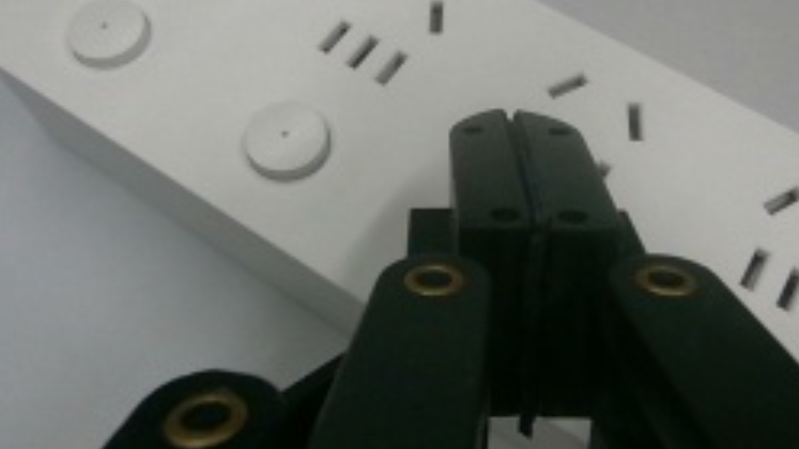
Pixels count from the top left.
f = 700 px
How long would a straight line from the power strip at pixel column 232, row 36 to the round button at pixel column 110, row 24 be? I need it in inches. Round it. 1 in
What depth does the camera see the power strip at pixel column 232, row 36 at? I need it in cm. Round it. 13 cm
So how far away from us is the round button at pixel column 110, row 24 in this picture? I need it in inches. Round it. 5 in
